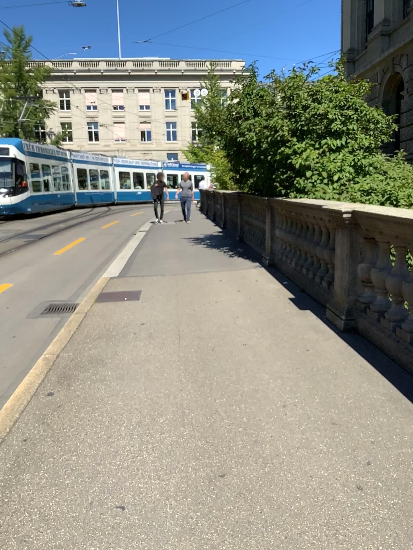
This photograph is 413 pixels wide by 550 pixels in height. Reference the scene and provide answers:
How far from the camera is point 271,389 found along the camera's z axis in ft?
9.76

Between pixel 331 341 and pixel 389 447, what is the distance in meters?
1.48

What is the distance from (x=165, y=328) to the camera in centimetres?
425

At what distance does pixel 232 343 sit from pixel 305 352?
610 millimetres

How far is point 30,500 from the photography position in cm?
204

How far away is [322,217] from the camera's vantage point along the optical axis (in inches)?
178

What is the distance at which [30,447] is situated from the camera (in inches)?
96.0

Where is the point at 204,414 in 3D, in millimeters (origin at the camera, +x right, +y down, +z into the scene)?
(-18, 830, 2703)

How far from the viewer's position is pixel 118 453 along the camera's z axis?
2.35 meters

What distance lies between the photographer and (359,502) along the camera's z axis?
75.7 inches

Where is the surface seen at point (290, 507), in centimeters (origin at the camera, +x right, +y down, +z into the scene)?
(34, 97, 191)

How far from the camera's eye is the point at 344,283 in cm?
408

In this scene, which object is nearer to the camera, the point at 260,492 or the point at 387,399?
the point at 260,492

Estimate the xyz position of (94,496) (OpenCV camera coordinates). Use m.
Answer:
(-0.50, 0.99, 2.04)

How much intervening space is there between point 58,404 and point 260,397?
4.14 ft

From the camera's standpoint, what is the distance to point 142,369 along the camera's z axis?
339 centimetres

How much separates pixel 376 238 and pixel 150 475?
2.42m

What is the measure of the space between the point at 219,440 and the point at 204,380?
2.48 feet

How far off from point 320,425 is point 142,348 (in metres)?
1.75
